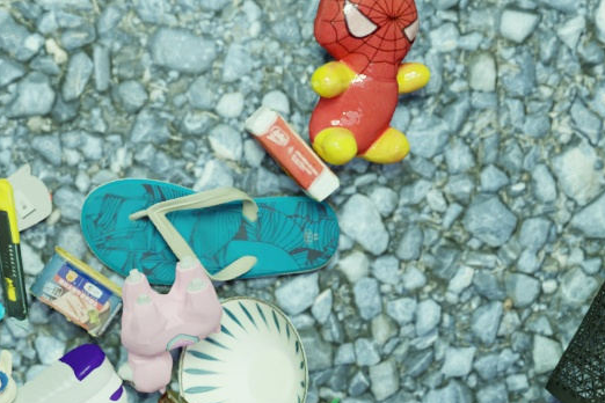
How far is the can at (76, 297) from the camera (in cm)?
117.6
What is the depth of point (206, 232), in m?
1.150
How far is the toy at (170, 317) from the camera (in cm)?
116.5
